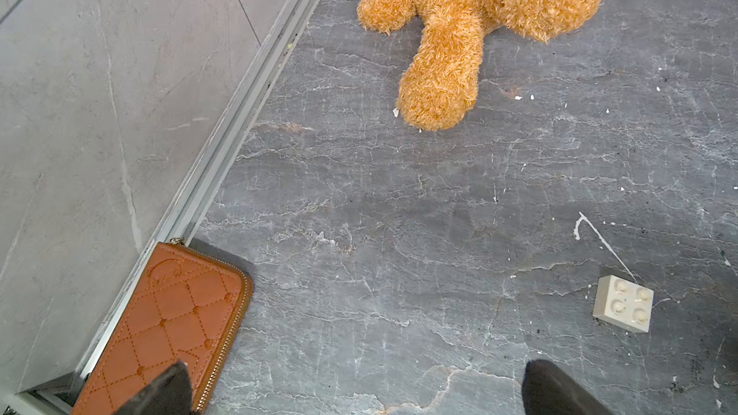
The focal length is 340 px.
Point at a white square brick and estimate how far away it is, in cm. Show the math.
Pixel: (623, 301)
Edge pixels: (616, 325), (632, 282)
Apparent span = √((632 - 616)² + (325 - 282)²) = 46 px
True span ≈ 3.5 cm
Depth = focal length · true span / apparent span = 340 · 3.5 / 46 = 25.9 cm
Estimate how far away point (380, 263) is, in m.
0.318
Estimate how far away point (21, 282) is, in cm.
28.8
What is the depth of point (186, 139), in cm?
40.8
